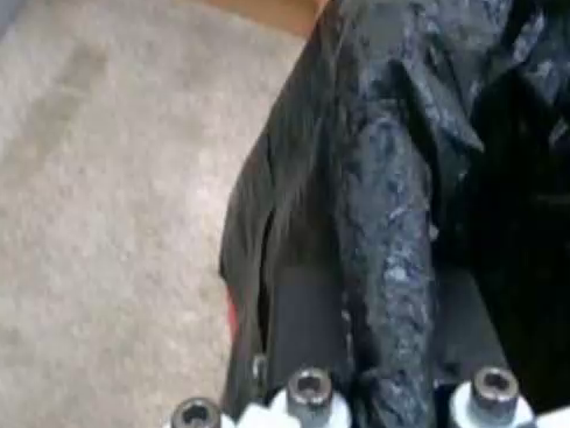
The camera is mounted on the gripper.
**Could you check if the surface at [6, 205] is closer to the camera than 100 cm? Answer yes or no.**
Yes

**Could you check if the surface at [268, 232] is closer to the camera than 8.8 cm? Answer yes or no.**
No

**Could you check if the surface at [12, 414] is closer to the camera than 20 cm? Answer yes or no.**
No

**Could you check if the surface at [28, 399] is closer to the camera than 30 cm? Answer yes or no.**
No

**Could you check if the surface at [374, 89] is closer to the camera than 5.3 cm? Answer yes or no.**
No

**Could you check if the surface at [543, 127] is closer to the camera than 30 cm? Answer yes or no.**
Yes

